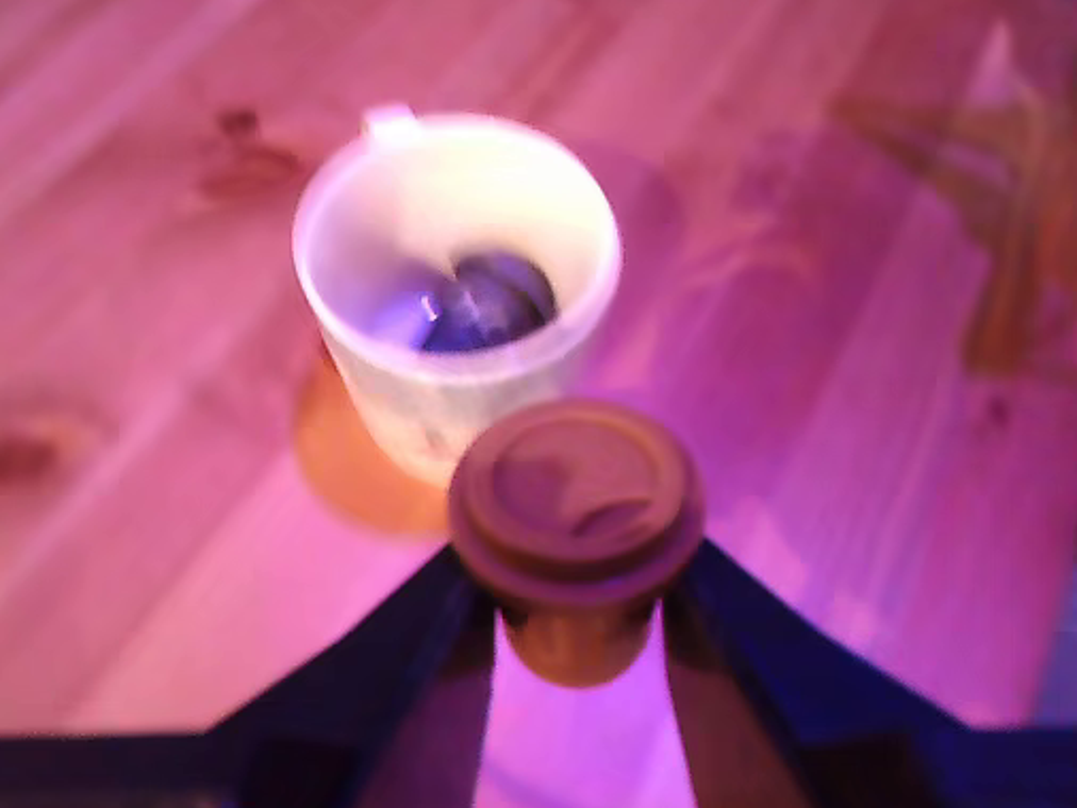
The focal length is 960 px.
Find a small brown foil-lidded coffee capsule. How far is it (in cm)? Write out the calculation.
Location: (575, 528)
Edges: (455, 472), (664, 585)
Size in pixels = √((664 - 455)² + (585 - 472)²) = 238 px
Real size ≈ 2.5 cm
Distance = focal length × real size / size in pixels = 960 × 2.5 / 238 = 10.1 cm
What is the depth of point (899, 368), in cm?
32.2
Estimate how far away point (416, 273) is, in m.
0.30
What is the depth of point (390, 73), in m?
0.38
